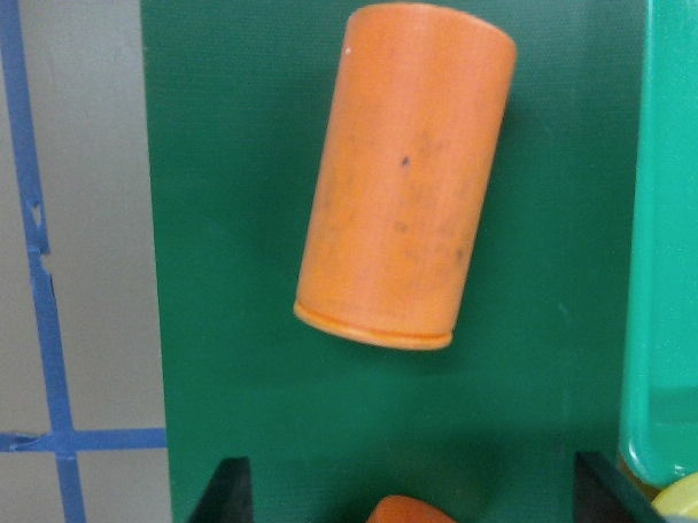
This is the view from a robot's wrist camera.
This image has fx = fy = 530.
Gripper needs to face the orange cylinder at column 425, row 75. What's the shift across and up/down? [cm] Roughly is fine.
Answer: right by 0 centimetres; up by 11 centimetres
